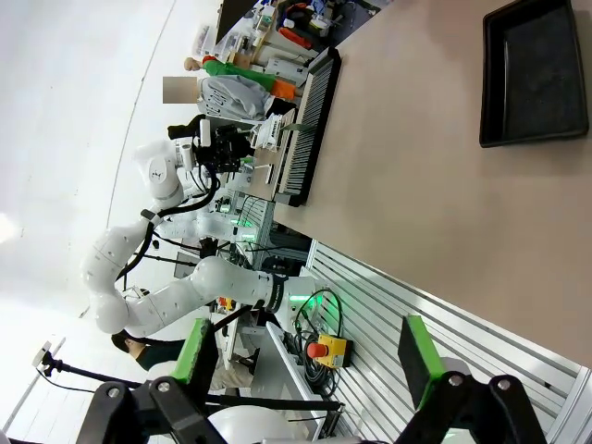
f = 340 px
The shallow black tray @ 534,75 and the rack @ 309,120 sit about 0.760 m from each other.
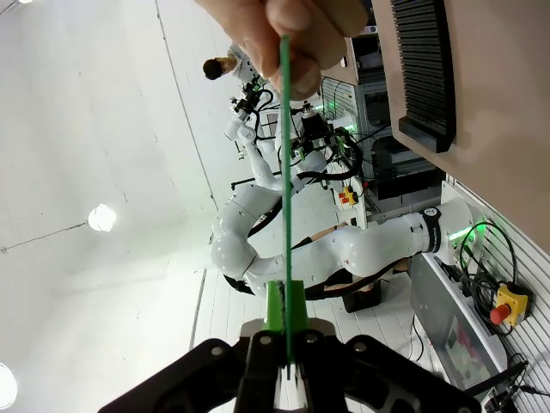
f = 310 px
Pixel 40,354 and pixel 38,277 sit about 1.497 m from each other.
